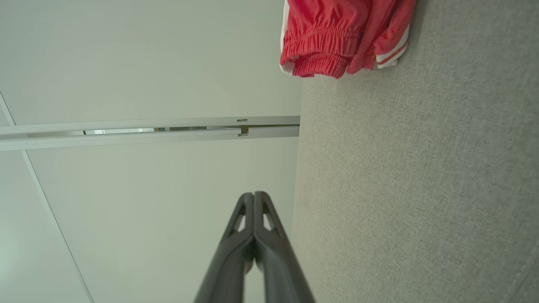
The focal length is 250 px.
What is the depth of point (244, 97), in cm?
80.2
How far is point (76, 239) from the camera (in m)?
0.973
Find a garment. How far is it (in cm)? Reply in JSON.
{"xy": [343, 34], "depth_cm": 19.2}
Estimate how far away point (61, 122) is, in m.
0.791
